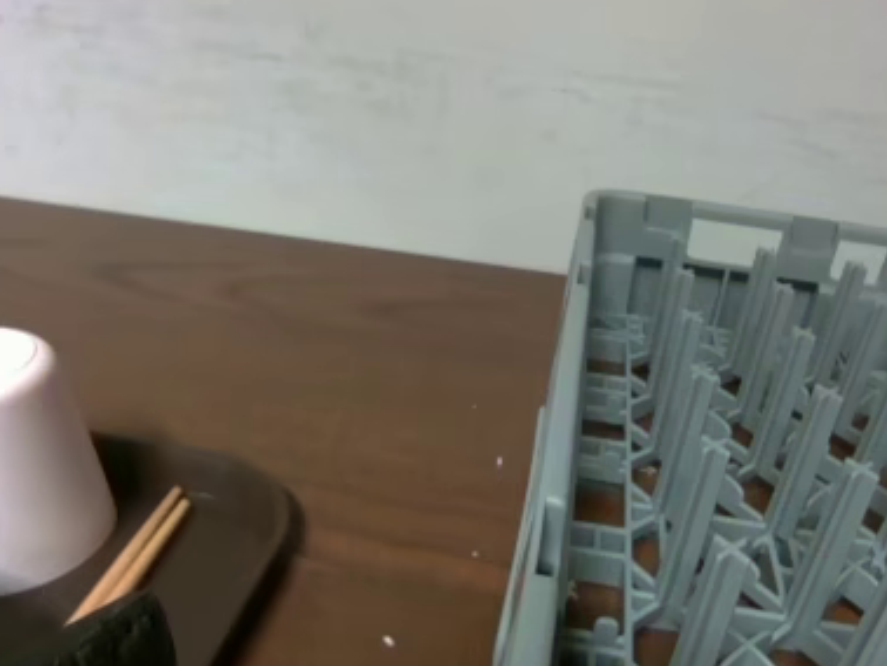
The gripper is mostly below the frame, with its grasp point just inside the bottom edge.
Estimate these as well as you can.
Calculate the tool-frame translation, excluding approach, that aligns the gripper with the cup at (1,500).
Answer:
left by 18.8 cm and down by 8.2 cm
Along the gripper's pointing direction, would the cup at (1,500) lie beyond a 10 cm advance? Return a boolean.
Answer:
true
